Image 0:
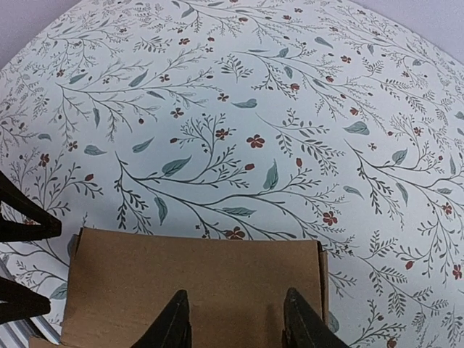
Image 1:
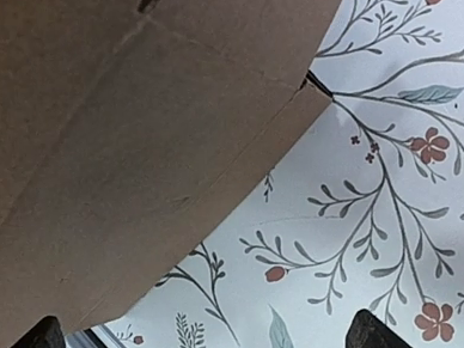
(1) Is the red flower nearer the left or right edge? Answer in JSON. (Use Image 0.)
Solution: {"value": "right"}
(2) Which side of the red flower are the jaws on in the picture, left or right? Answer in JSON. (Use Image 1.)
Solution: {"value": "left"}
